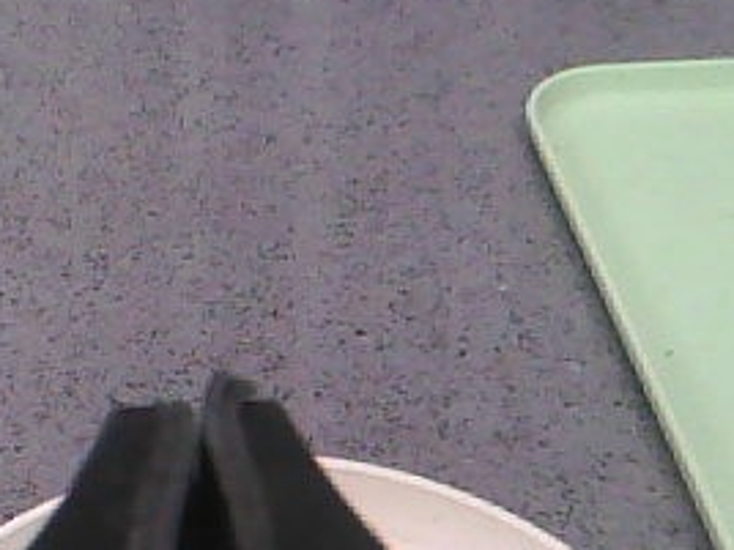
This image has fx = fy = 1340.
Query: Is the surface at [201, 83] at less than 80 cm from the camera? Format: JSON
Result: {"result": true}
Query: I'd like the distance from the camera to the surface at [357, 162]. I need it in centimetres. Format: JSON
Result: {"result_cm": 49.5}
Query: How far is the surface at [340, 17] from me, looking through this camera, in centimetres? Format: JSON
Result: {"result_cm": 58.4}
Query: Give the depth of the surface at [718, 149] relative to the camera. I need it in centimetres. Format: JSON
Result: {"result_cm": 50.2}
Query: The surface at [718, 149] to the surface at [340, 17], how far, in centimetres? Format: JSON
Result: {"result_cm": 17.2}
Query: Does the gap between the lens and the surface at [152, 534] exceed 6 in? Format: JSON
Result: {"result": false}
